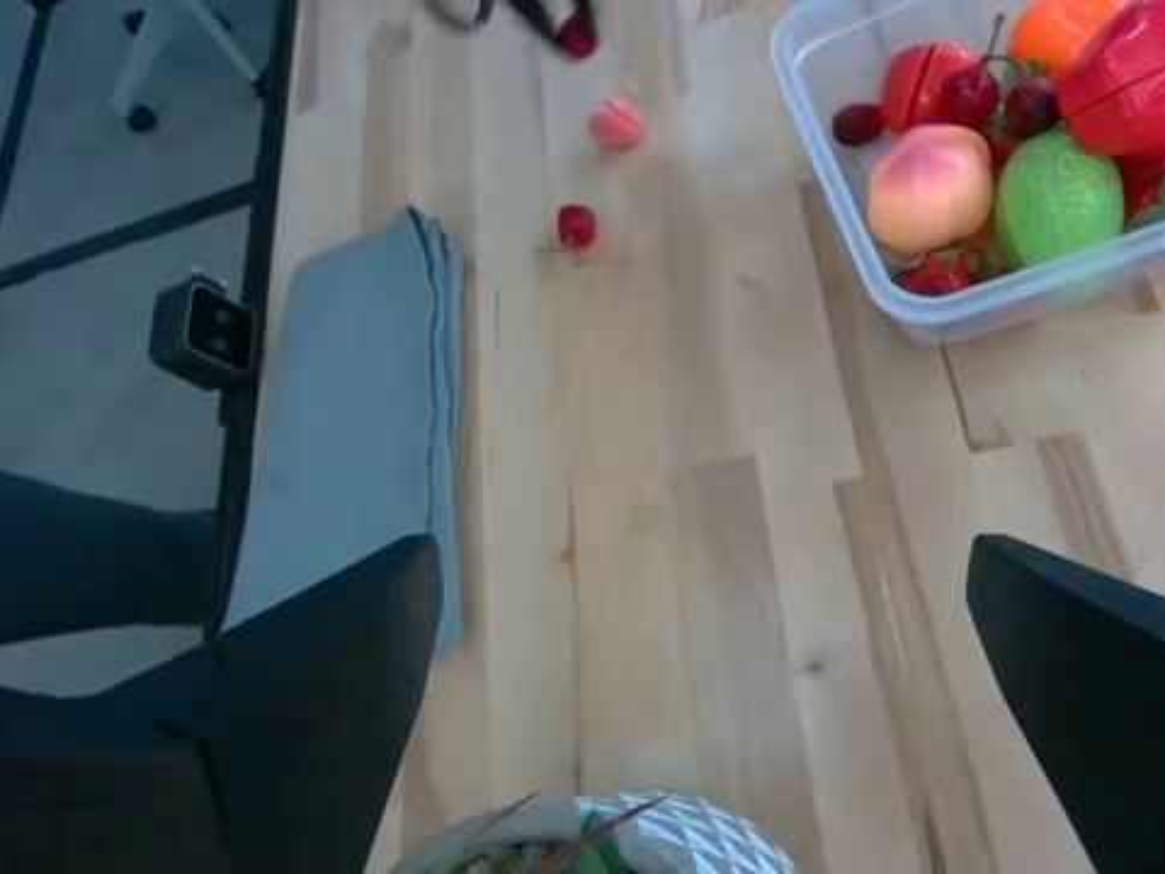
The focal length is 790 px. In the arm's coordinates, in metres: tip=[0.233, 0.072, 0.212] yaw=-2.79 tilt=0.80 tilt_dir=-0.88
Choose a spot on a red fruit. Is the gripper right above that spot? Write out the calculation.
Red fruit: at (860, 120)
Going straight down, the gripper lands at: (870, 691)
Gap right in the image ≈ 0.022 m
Gap up in the image ≈ 0.256 m
Image right, in the arm's axes = (cos(yaw), sin(yaw)) = (cos(-2.79), sin(-2.79)) = (-0.939, -0.344)
Image up, in the arm's axes = (-sin(yaw), cos(yaw)) = (0.344, -0.939)
Move = gap right × image right + gap up × image up = 0.022 × (-0.939, -0.344) + 0.256 × (0.344, -0.939) = (0.067, -0.248) m
Target = tip + move = (0.233, 0.072) + (0.067, -0.248) = (0.300, -0.176) m
Distance to move = √(0.067² + (-0.248)²) = 0.257 m
Lined up (within 0.02 m)? 0.257 ≥ 0.02, so no
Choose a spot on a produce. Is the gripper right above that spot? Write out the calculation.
Produce: at (930, 183)
Going straight down, the gripper lands at: (870, 691)
Gap right in the image ≈ 0.047 m
Gap up in the image ≈ 0.194 m
Image right, in the arm's axes = (cos(yaw), sin(yaw)) = (cos(-2.79), sin(-2.79)) = (-0.939, -0.344)
Image up, in the arm's axes = (-sin(yaw), cos(yaw)) = (0.344, -0.939)
Move = gap right × image right + gap up × image up = 0.047 × (-0.939, -0.344) + 0.194 × (0.344, -0.939) = (0.023, -0.198) m
Target = tip + move = (0.233, 0.072) + (0.023, -0.198) = (0.256, -0.126) m
Distance to move = √(0.023² + (-0.198)²) = 0.199 m
Lined up (within 0.02 m)? 0.199 ≥ 0.02, so no
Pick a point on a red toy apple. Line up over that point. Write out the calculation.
Red toy apple: at (1161, 83)
Going straight down, the gripper lands at: (870, 691)
Gap right in the image ≈ 0.122 m
Gap up in the image ≈ 0.192 m
Image right, in the arm's axes = (cos(yaw), sin(yaw)) = (cos(-2.79), sin(-2.79)) = (-0.939, -0.344)
Image up, in the arm's axes = (-sin(yaw), cos(yaw)) = (0.344, -0.939)
Move = gap right × image right + gap up × image up = 0.122 × (-0.939, -0.344) + 0.192 × (0.344, -0.939) = (-0.049, -0.222) m
Target = tip + move = (0.233, 0.072) + (-0.049, -0.222) = (0.184, -0.150) m
Distance to move = √((-0.049)² + (-0.222)²) = 0.227 m
Lined up already (within 0.02 m)? 0.227 ≥ 0.02, so no
